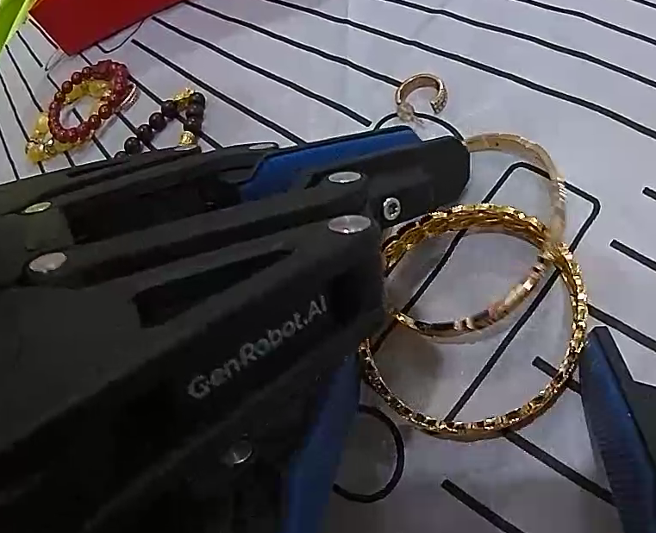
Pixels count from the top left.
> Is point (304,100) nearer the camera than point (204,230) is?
No
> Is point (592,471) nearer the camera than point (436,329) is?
Yes
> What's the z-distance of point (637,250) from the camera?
117 millimeters
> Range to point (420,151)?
128 millimeters
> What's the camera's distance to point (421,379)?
130 millimeters
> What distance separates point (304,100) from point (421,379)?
116 millimeters
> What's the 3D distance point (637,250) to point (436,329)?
55 millimeters
